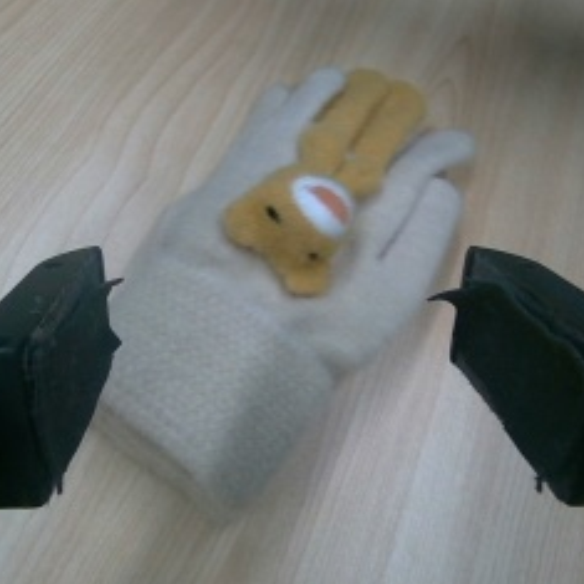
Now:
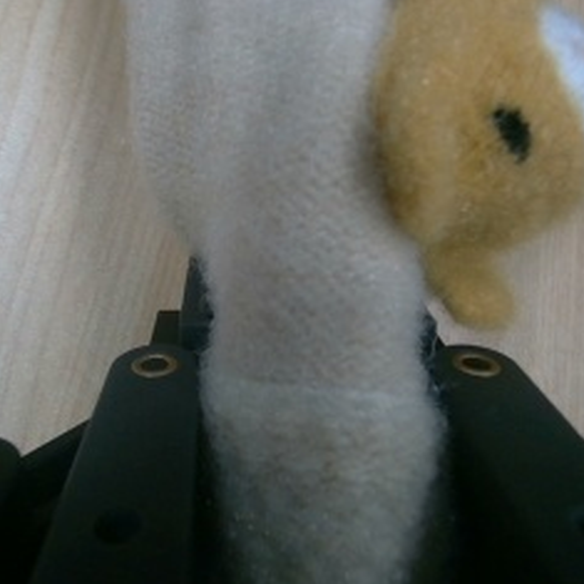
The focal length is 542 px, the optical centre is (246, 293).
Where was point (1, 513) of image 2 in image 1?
on the gripper
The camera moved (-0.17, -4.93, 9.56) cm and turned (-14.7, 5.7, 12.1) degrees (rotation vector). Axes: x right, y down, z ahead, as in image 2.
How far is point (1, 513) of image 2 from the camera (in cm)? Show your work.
Same point in image 1: it moves with the camera, so can't triangulate
Depth by eye ≈ 5.6 cm
